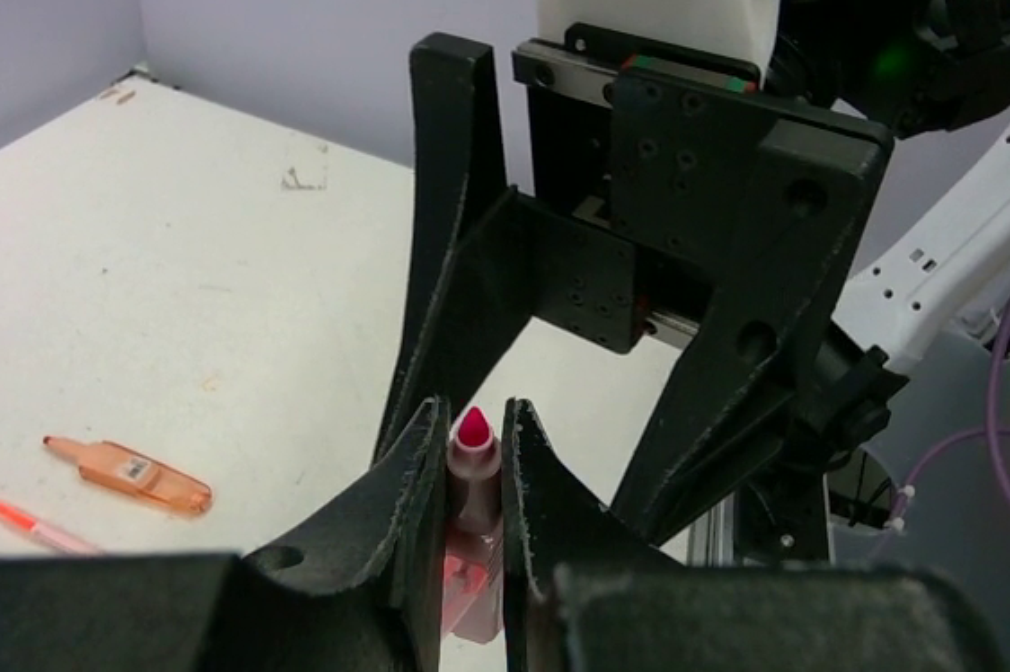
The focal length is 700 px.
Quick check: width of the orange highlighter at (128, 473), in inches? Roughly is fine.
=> 1 in.
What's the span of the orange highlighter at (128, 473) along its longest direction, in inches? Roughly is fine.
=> 5 in.
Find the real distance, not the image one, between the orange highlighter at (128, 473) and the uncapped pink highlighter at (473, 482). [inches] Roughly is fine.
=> 16 in.
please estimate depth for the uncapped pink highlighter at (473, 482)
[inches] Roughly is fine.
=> 5 in.
